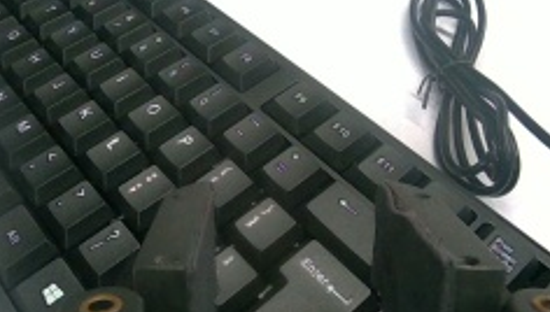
How much distance separates the camera from pixel 68,54?
1) 135 millimeters 2) 192 millimeters
=> 2
Which one is closer up, the Enter key near 306,294 or pixel 122,168?
1) the Enter key near 306,294 2) pixel 122,168
=> 1
Which has the larger distance to the camera, pixel 166,129 or pixel 390,126?
1) pixel 390,126 2) pixel 166,129
=> 1
Range to pixel 10,80?
1) 187 millimeters 2) 283 millimeters
=> 1
Find the real distance, not the image one, between the Enter key near 306,294 and pixel 145,26.
1) 30 millimeters 2) 125 millimeters 3) 254 millimeters 4) 61 millimeters
=> 2
Tell me which of pixel 145,26 and pixel 129,222 sits nearer to the lens.
1) pixel 145,26 2) pixel 129,222
=> 2
I'm wondering how far pixel 10,80 is from pixel 68,54.
1) 34 millimeters 2) 23 millimeters
=> 2
